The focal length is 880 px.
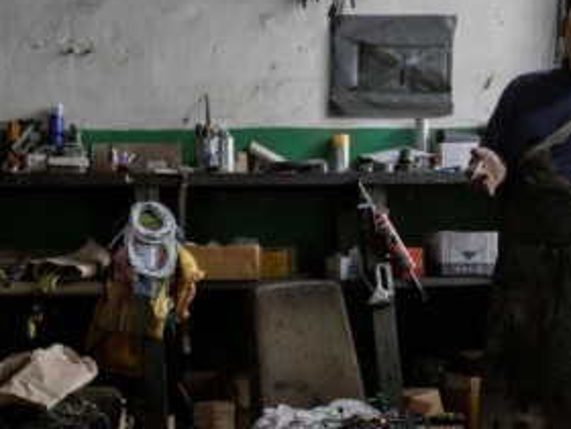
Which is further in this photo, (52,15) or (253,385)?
(52,15)

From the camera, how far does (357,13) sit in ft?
14.9

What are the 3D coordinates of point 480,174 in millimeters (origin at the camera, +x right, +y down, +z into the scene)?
(699, -144, 3397)

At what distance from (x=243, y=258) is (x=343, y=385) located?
78cm

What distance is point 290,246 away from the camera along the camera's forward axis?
14.9 ft

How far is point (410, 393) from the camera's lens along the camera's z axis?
4.22 m

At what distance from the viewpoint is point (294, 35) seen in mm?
4475

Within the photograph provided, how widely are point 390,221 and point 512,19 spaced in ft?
3.96

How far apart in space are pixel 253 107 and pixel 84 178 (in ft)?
3.34

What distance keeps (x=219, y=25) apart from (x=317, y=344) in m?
1.73

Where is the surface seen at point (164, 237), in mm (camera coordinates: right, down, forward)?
(-523, 101, 3785)

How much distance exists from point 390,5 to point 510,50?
2.16 feet

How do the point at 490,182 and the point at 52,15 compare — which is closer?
the point at 490,182

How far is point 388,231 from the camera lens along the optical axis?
4.17 metres

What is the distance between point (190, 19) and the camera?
4.36 metres

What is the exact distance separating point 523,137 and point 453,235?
888 millimetres

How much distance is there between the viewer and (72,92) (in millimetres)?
4232

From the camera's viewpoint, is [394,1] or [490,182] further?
[394,1]

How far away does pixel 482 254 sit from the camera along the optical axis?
431cm

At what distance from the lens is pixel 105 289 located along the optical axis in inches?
150

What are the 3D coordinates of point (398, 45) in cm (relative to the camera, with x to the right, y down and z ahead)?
(55, -84, 457)
